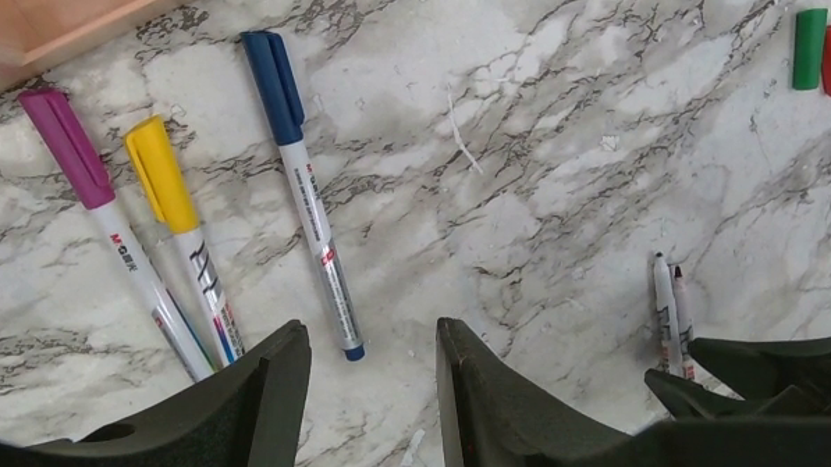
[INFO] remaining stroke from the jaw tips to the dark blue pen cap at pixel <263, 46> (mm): 100
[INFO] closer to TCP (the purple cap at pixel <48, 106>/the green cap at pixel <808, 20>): purple cap
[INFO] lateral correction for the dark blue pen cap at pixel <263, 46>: left
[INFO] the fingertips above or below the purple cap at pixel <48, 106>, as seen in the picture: below
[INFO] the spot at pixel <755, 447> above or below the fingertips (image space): below
